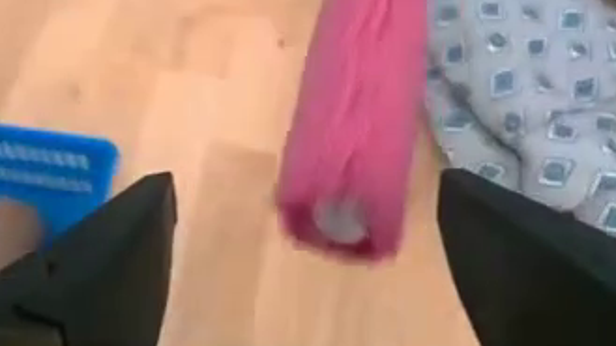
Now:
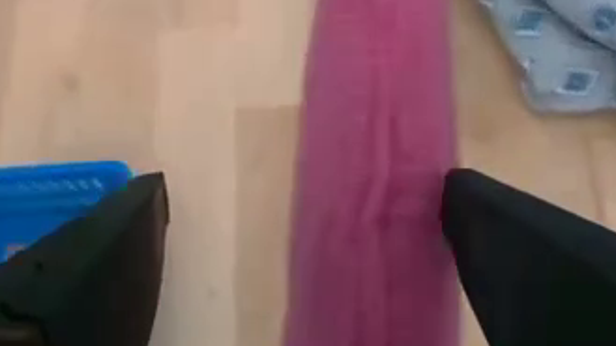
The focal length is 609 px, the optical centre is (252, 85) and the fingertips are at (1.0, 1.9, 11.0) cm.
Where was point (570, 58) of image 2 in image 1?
[484, 155]
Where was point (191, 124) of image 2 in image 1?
[170, 149]
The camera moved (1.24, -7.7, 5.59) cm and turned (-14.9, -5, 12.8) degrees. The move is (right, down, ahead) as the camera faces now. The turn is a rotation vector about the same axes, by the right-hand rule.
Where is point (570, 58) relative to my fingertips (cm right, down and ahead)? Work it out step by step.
Match in image 1: (484, 155)
Lens distortion: small
With the camera's turn undone = (484, 155) rotated by (14.9, 5, -12.8) degrees = (543, -66)
Shift in y = -66 - 58 = -124 px
Pixels from centre = -66 - 85 = -151 px
Depth = (focal length * move down - pixels from centre * move ahead) / shift = (609 * (-7.7) - (-151) * 5.59) / (-124) = (-4689.3 - (-844.09)) / (-124) = -3845.21 / (-124) = 31.0 cm
Right of the camera = (x - centre x) * depth / focal length = (570 - 252) * 31.0 / 609 = 16.2 cm
Down from the camera = (y - centre y) * depth / focal length = (58 - 85) * 31.0 / 609 = -1.4 cm
Offset = (right, down, depth) - fingertips = (16.2, -1.4, 31.0) - (1.0, 1.9, 11.0) = (15.2, -3.3, 20.0) cm
Between the fingers? no
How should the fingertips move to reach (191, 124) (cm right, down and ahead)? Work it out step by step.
Match in image 1: (170, 149)
Lens distortion: small
With the camera's turn undone = (170, 149) rotated by (14.9, 5, -12.8) degrees = (222, 2)
Shift in y = 2 - 124 = -122 px
Pixels from centre = 2 - 85 = -83 px
Depth = (focal length * move down - pixels from centre * move ahead) / shift = (609 * (-7.7) - (-83) * 5.59) / (-122) = (-4689.3 - (-463.97)) / (-122) = -4225.33 / (-122) = 34.6 cm
Right of the camera = (x - centre x) * depth / focal length = (191 - 252) * 34.6 / 609 = -3.5 cm
Down from the camera = (y - centre y) * depth / focal length = (124 - 85) * 34.6 / 609 = 2.2 cm
Offset = (right, down, depth) - fingertips = (-3.5, 2.2, 34.6) - (1.0, 1.9, 11.0) = (-4.5, 0.3, 23.6) cm
Between the fingers? no
